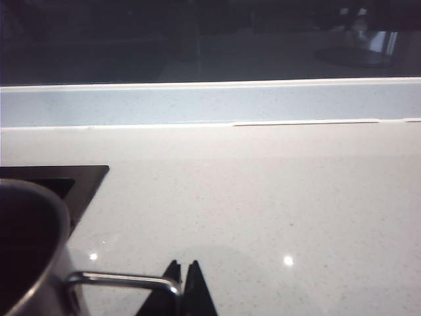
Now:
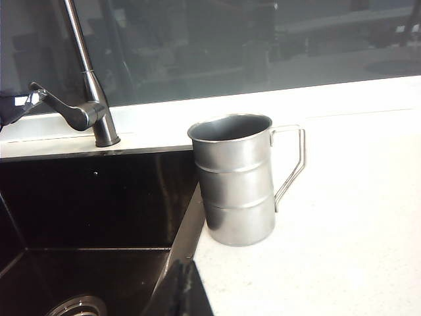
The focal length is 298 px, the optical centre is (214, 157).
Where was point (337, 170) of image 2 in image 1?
[273, 251]
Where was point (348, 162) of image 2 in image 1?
[293, 231]
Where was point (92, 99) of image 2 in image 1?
out of view
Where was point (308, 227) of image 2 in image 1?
out of view
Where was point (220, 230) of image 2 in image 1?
out of view
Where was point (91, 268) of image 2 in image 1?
out of view
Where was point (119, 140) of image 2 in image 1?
out of view
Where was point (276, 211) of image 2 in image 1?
out of view
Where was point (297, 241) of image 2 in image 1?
out of view
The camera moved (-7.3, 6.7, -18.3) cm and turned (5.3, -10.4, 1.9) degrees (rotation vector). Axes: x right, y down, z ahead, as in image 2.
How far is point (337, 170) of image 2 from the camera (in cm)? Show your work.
Same point in image 1: (273, 251)
Lens distortion: small
With the camera's turn undone = (273, 251) rotated by (-5.3, 10.4, -1.9) degrees = (339, 286)
Disparity in y = 286 - 170 = 116 px
Pixels from centre = 286 - 157 = 129 px
Depth = (focal length · move down - pixels from centre · move ahead) / disparity = (298 · 6.7 - 129 · (-18.3)) / 116 = (1996.6 - (-2360.7)) / 116 = 4357.3 / 116 = 37.6 cm
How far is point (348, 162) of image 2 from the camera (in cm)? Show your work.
Same point in image 1: (293, 231)
Lens distortion: small
With the camera's turn undone = (293, 231) rotated by (-5.3, 10.4, -1.9) degrees = (361, 264)
Disparity in y = 264 - 162 = 102 px
Pixels from centre = 264 - 157 = 107 px
Depth = (focal length · move down - pixels from centre · move ahead) / disparity = (298 · 6.7 - 107 · (-18.3)) / 102 = (1996.6 - (-1958.1)) / 102 = 3954.7 / 102 = 38.8 cm
